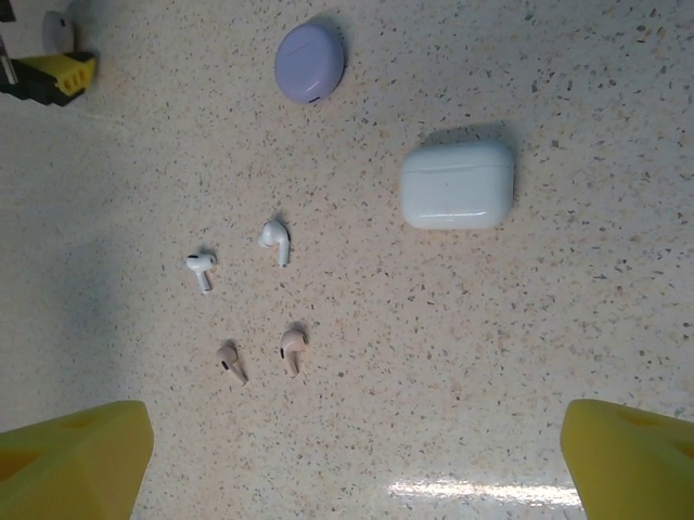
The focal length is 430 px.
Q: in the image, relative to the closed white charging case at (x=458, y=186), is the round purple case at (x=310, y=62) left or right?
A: left
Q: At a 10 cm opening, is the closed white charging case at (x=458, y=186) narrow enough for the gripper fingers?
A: Yes.
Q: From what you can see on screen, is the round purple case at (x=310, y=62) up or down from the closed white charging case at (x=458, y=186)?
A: up
